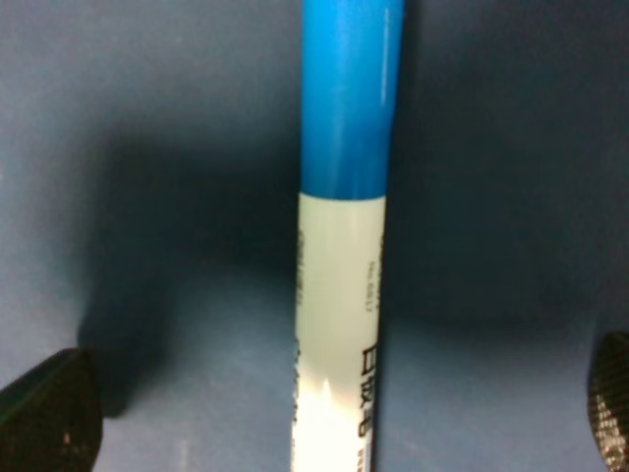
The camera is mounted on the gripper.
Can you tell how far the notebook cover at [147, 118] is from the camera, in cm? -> 11.6 cm.
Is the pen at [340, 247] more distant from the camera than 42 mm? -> Yes.
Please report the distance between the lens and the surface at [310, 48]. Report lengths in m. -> 0.098 m.
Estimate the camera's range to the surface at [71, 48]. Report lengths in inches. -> 4.4 in.
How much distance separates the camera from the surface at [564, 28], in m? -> 0.110 m.
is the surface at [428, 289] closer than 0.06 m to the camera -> No.
